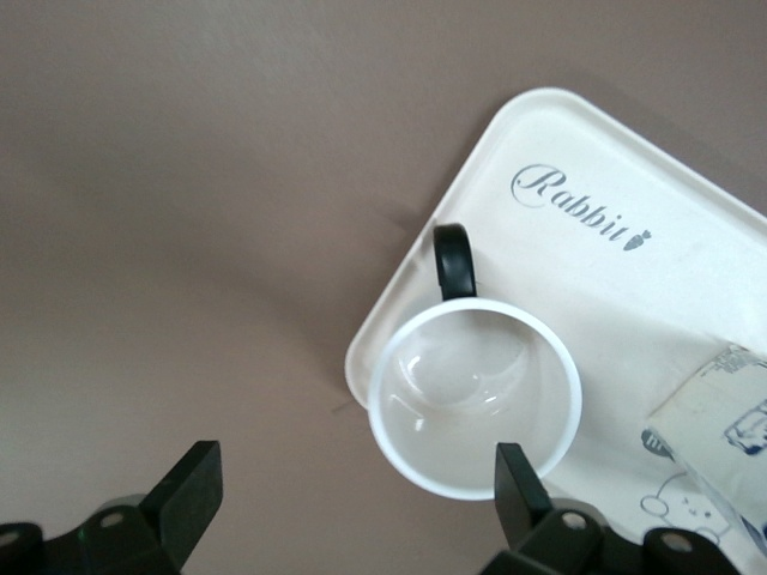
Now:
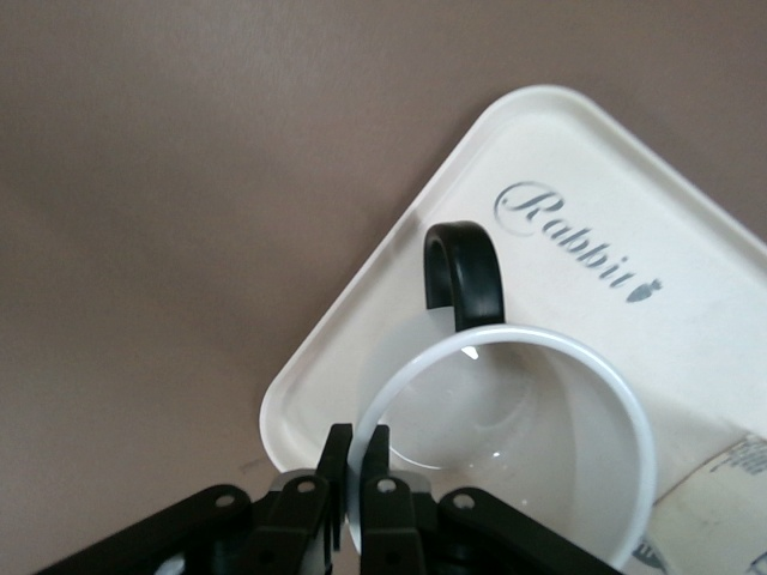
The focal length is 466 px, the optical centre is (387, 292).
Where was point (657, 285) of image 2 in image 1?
[647, 235]
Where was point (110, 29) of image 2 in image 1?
[197, 82]
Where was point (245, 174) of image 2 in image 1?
[312, 183]
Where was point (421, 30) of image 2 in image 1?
[439, 53]
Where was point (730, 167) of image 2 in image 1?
[699, 133]
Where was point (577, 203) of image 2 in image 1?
[576, 177]
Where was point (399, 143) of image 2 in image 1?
[431, 145]
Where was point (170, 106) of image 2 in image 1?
[249, 136]
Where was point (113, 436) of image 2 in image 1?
[233, 397]
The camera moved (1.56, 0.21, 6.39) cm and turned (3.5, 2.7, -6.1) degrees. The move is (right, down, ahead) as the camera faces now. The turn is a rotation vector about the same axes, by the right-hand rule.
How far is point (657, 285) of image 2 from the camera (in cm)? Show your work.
Match in image 1: (647, 235)
Lens distortion: small
Corrected for the turn = (647, 235) rotated by (-3.5, -2.7, 6.1) degrees = (621, 291)
Shift in x = 621 − 657 = -36 px
Pixels from centre = 621 − 387 = 234 px
Depth = (focal length × move right − pixels from centre × move ahead) ÷ shift = (466 × 1.56 − 234 × 6.39) ÷ (-36) = (726.96 − 1495.26) ÷ (-36) = -768.3 ÷ (-36) = 21.3 cm
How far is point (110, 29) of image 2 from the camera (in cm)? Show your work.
Match in image 1: (197, 82)
Lens distortion: small
Corrected for the turn = (197, 82) rotated by (-3.5, -2.7, 6.1) degrees = (198, 92)
Shift in x = 198 − 110 = 88 px
Pixels from centre = 198 − 387 = -189 px
Depth = (focal length × move right − pixels from centre × move ahead) ÷ shift = (466 × 1.56 − (-189) × 6.39) ÷ 88 = (726.96 − (-1207.71)) ÷ 88 = 1934.67 ÷ 88 = 22.0 cm
